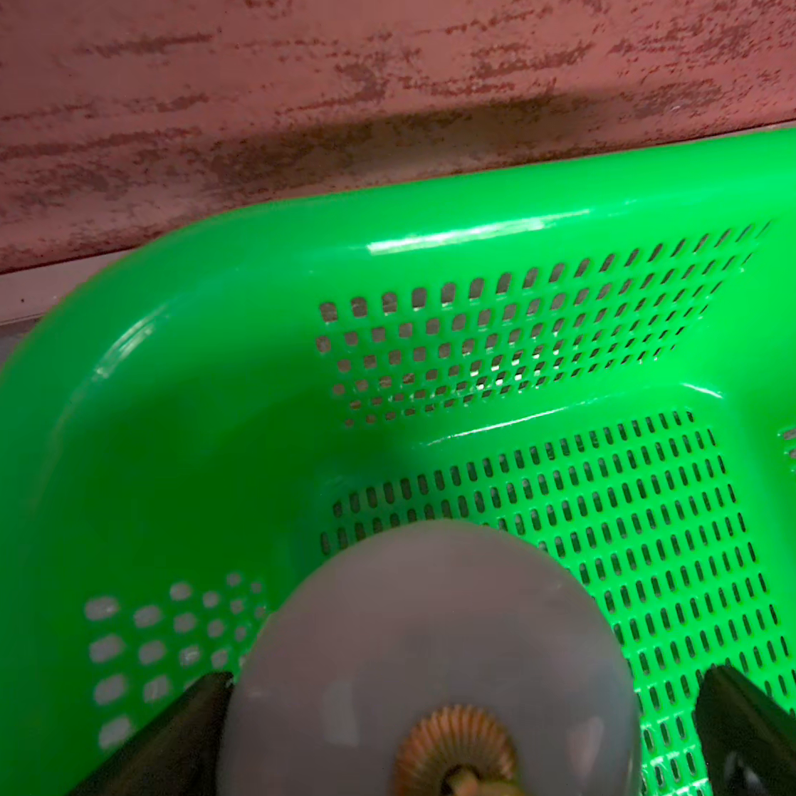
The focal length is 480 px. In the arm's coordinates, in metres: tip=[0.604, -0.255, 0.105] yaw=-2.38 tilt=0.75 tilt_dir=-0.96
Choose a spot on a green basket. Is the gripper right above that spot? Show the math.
Green basket: at (755, 366)
Going straight down, the gripper lands at: (467, 693)
Error right in the picture ≈ 0.124 m
Error up in the picture ≈ 0.093 m
Picture right, in the arm's axes = (cos(yaw), sin(yaw)) = (cos(-2.38), sin(-2.38)) = (-0.724, -0.690)
Picture up, in the arm's axes = (-sin(yaw), cos(yaw)) = (0.690, -0.724)
Move = error right × picture right + error up × picture up = 0.124 × (-0.724, -0.690) + 0.093 × (0.690, -0.724) = (-0.026, -0.153) m
Target = tip + move = (0.604, -0.255) + (-0.026, -0.153) = (0.578, -0.408) m
Distance to move = √((-0.026)² + (-0.153)²) = 0.155 m
Lined up (within 0.02 m)? 0.155 ≥ 0.02, so no
